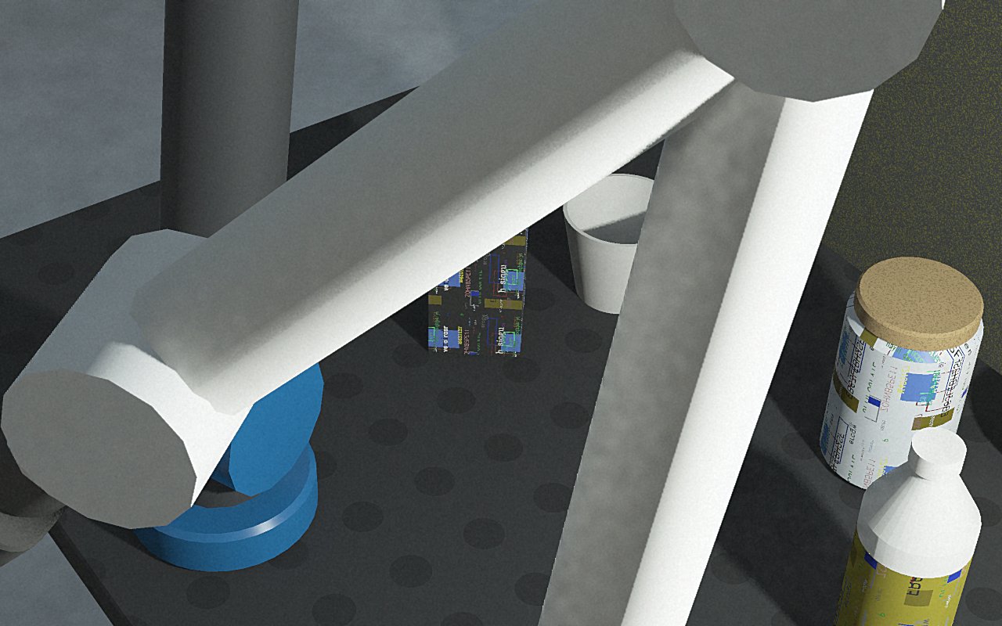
The jar at (899, 364) is at a depth of 111.9 centimetres.
The Euclidean distance from the jar at (899, 364) to the bottle at (912, 540) measures 16.0 centimetres.
Between the point at (468, 12) and the point at (205, 186), the lens is nearest to the point at (205, 186).
The actual distance between the point at (468, 12) and the point at (731, 3) is close to 238.9 centimetres.
The point at (168, 484) and the point at (690, 428) are 17.7 centimetres apart.
The bottle at (912, 540) lies at roughly 99.2 centimetres from the camera.
The distance between the lens and the point at (690, 428) is 59.3 centimetres.
Compared with the point at (168, 484), the point at (234, 457) is farther from the lens by 46.1 centimetres.
